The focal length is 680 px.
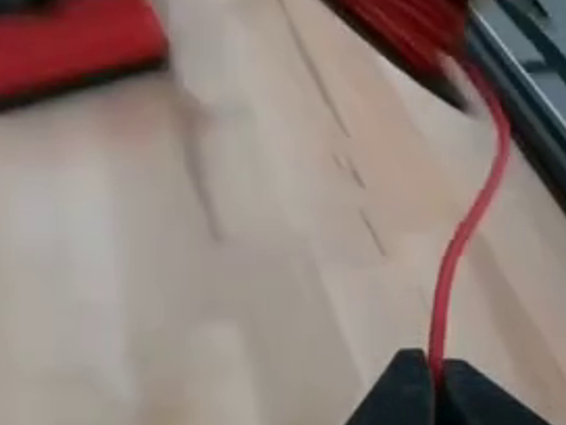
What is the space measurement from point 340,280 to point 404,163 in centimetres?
9.2

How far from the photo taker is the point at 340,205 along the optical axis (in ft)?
1.128

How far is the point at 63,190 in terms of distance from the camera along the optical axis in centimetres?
34.4

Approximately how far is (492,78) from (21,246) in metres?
0.276

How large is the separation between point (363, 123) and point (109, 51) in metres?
0.146

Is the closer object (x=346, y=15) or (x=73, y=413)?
(x=346, y=15)

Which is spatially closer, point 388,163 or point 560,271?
point 560,271

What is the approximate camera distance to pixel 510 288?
12.10 inches

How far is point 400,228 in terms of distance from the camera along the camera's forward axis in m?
0.333

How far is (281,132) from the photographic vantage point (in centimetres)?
38.2

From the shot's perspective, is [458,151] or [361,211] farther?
[458,151]

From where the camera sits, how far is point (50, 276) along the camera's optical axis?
0.306m

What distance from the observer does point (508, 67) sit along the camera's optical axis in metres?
0.408

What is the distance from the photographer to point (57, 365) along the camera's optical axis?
275 millimetres

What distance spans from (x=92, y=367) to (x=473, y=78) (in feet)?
0.936

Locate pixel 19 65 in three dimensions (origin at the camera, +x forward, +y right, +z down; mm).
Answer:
(376, -134, -75)

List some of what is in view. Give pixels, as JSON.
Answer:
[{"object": "red cord", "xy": [450, 259]}]

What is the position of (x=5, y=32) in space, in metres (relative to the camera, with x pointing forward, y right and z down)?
(0.365, -0.137, -0.089)
